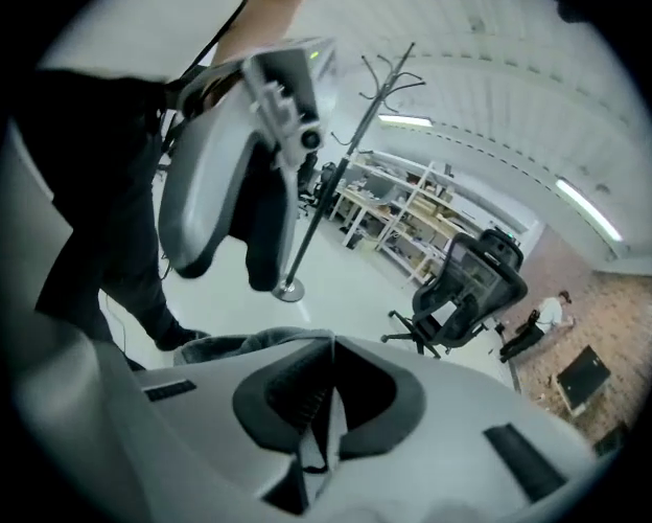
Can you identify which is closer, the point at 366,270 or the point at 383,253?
the point at 366,270

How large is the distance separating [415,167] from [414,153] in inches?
43.45

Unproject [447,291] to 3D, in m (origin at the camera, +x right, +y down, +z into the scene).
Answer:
(0.798, 0.201, 0.876)

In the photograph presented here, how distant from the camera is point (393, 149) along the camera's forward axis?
3.54 metres

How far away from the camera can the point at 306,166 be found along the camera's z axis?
2.13 metres

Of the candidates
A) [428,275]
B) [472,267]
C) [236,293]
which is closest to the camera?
[472,267]

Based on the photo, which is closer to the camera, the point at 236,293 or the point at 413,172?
the point at 236,293

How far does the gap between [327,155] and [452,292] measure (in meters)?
3.44

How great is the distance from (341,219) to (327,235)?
1.49m

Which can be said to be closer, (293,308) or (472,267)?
(472,267)

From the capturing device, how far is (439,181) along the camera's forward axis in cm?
240.2

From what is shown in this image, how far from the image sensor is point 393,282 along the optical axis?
2.16 metres

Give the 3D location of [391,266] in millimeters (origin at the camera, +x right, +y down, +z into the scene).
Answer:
(1172, 88, 2707)

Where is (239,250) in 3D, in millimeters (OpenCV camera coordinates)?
(-764, -94, 1299)

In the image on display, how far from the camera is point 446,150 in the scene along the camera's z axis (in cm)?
237.0

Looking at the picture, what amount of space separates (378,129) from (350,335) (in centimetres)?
474.4

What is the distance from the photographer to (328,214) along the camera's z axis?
141.52 inches

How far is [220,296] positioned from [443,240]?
11.159 feet

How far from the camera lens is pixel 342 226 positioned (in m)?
3.34

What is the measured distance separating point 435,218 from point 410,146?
2.29 meters

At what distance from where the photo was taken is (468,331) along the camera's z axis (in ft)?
2.38

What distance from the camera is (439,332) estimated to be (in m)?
0.81

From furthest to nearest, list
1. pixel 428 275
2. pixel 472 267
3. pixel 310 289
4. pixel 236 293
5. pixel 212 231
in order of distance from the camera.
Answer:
pixel 428 275 → pixel 310 289 → pixel 236 293 → pixel 472 267 → pixel 212 231
